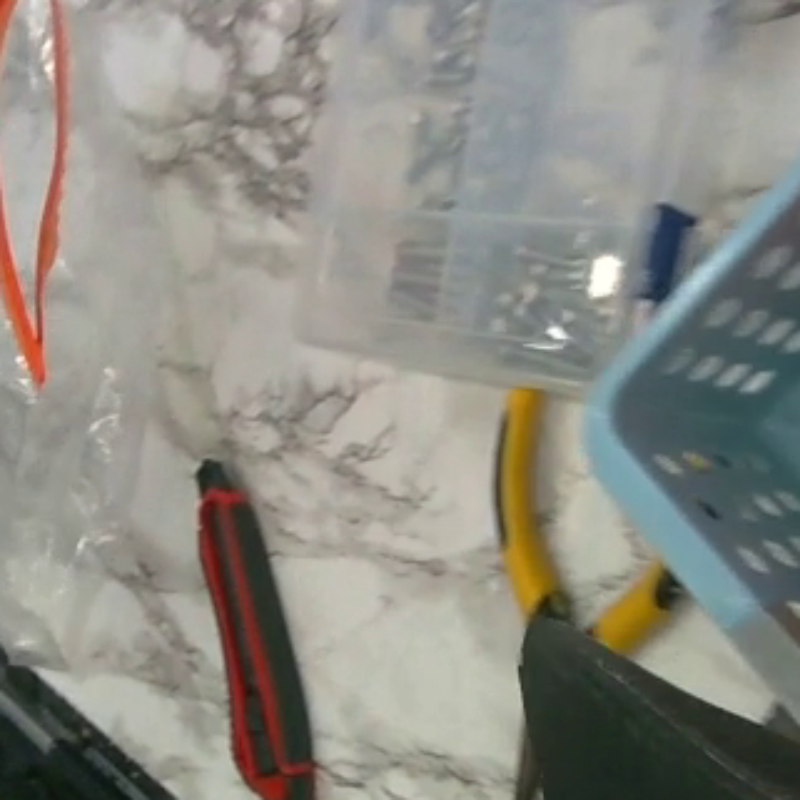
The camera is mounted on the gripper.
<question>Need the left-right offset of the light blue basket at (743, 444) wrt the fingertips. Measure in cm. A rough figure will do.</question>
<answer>Best guess: 14 centimeters right.</answer>
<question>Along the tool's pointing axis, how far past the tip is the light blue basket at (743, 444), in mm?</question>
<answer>Looks like 106 millimeters.</answer>
